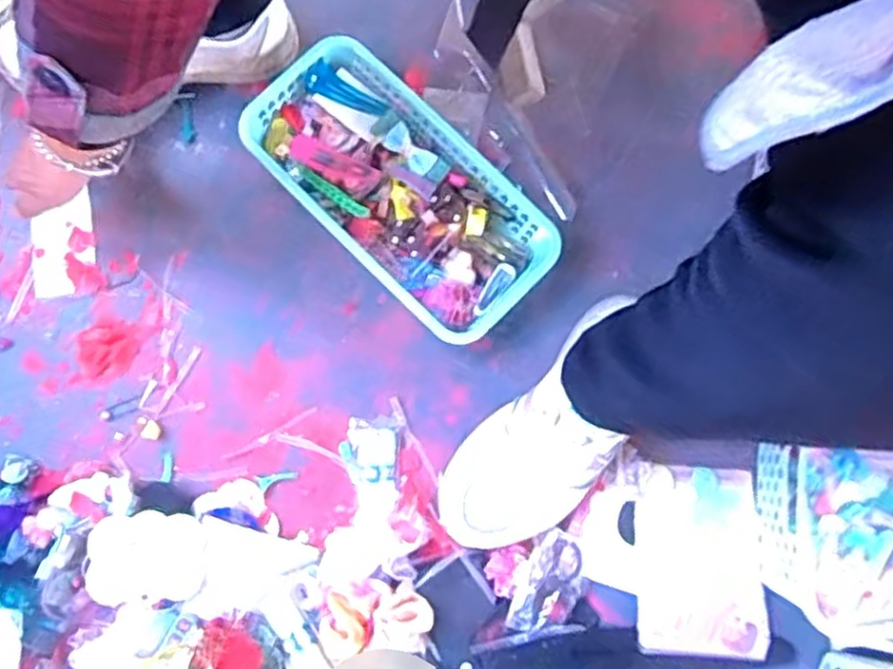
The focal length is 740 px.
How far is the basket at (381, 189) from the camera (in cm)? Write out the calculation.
Opposite edges: (285, 69), (519, 302)
True size: about 27.6 cm
Size in pixels = sqrt((519 - 285)^2 + (302 - 69)^2) = 330 px
Depth = focal length * true size / size in pixels = 740 * 27.6 / 330 = 61.9 cm
